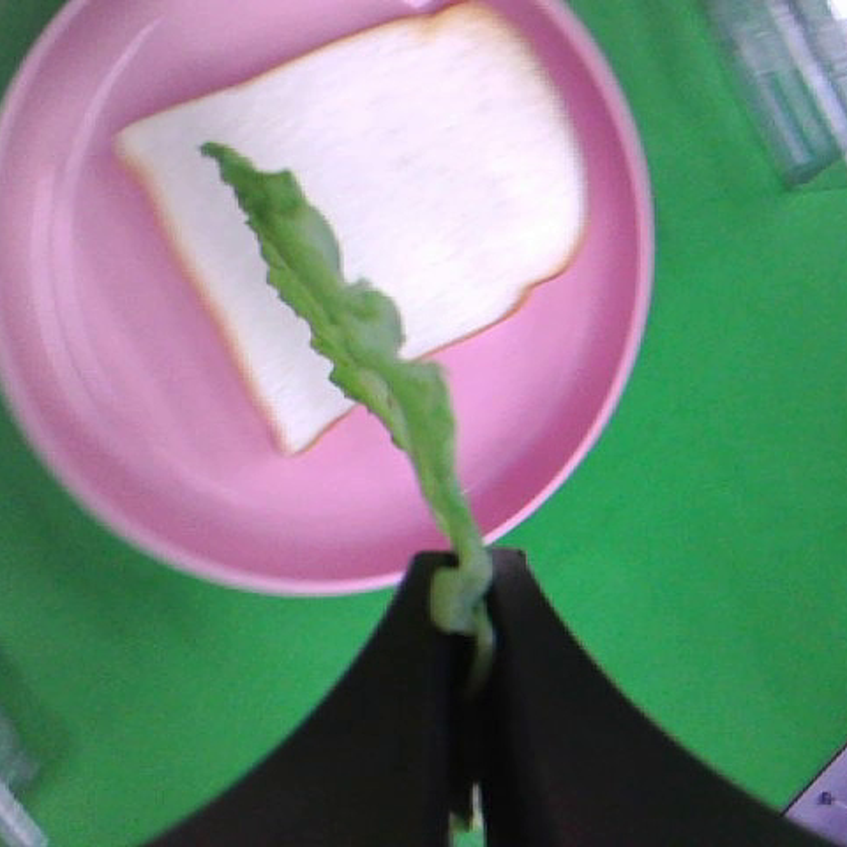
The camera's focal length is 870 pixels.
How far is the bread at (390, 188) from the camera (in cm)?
28.9
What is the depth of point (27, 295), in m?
0.260
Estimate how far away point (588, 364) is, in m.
0.304
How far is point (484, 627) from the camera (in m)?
0.097
